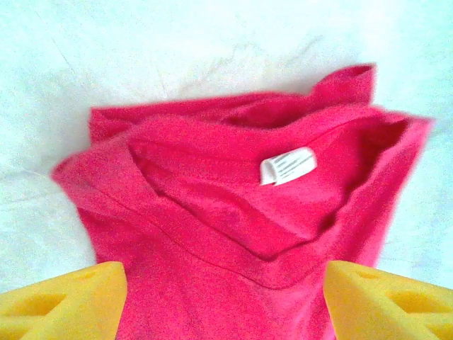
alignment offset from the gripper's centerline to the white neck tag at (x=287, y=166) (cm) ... right: 3 and up: 1
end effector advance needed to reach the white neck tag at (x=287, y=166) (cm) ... 6
